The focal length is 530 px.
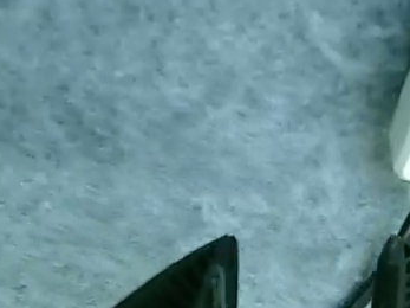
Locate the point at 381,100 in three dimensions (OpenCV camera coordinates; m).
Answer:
(0.043, -0.013, 0.126)

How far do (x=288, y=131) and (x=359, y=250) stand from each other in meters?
0.047

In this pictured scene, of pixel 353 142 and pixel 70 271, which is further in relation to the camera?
pixel 70 271

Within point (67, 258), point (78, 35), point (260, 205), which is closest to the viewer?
point (78, 35)

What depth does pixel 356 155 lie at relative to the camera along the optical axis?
0.135 m

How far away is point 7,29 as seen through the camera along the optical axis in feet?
0.423

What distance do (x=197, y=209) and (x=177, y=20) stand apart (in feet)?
0.181

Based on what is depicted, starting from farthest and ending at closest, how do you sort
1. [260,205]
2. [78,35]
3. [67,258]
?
[67,258]
[260,205]
[78,35]

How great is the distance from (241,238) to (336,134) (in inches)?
1.76

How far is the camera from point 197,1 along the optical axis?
11.8 cm

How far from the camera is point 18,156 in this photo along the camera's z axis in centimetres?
15.0

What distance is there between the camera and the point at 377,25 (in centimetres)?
11.5

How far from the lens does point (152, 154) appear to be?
0.144 metres

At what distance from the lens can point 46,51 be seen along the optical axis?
0.131 meters

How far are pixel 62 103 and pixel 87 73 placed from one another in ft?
0.038

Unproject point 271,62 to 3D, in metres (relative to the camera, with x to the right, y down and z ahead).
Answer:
(0.015, -0.021, 0.124)

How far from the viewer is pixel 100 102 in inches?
5.39

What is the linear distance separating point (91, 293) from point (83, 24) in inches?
3.59

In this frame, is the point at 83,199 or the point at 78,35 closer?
the point at 78,35

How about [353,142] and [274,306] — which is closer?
[353,142]

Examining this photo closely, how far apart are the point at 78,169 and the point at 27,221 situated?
0.027 metres

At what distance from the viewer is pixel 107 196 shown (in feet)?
0.506

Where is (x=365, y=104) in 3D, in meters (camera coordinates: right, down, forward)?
(0.039, -0.012, 0.127)
